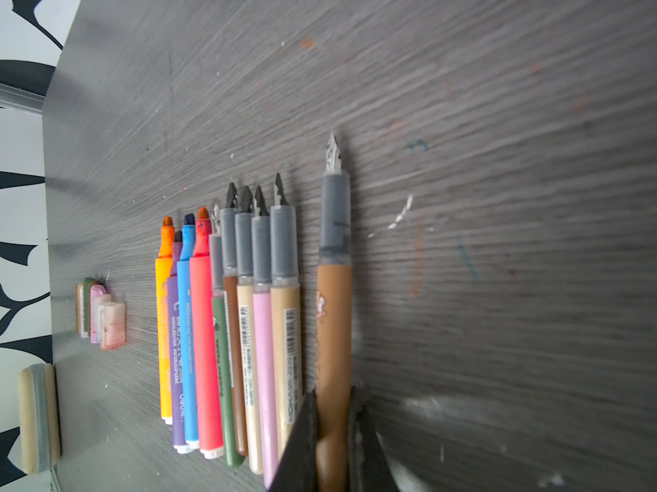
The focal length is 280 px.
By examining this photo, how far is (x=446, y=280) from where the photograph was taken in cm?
7.9

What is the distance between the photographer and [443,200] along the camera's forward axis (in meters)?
0.080

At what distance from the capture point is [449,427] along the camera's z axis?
7.9cm

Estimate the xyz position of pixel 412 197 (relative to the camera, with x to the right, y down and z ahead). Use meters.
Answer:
(0.026, -0.014, 0.086)

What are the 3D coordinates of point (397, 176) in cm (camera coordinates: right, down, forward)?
(2.2, -2.1, 8.9)

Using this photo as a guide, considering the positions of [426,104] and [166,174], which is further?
[166,174]

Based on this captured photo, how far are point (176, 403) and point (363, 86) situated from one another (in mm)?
184

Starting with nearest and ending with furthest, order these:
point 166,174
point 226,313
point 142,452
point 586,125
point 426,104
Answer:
point 586,125
point 426,104
point 226,313
point 166,174
point 142,452

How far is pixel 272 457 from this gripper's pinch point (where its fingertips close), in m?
0.046

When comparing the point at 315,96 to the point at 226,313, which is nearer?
the point at 315,96

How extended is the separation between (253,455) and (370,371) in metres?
0.072

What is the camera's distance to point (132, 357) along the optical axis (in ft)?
0.834

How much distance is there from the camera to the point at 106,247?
30.3 centimetres

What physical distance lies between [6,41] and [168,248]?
0.606m

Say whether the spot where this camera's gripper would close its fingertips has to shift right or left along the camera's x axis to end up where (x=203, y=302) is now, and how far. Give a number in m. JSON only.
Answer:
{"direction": "left", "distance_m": 0.066}

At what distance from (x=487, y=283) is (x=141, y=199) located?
0.260 metres

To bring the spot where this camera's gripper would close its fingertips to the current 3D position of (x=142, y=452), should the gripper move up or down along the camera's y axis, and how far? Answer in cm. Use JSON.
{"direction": "down", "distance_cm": 11.8}

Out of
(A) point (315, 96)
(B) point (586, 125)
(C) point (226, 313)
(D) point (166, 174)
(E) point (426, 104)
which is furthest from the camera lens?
(D) point (166, 174)

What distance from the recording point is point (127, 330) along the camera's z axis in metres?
0.262

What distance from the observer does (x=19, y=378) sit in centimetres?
52.4

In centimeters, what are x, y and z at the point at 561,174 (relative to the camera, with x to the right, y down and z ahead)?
(5.4, -1.5, 6.3)

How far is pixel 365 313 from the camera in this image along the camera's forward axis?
9.7 cm

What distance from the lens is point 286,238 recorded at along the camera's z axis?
11.1 cm

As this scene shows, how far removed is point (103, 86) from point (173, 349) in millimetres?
300

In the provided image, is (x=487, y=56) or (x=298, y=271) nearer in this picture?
(x=487, y=56)

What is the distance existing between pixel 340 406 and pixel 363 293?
0.111 ft

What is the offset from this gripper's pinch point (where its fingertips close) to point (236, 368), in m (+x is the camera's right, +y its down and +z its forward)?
(-0.044, 0.003, 0.037)
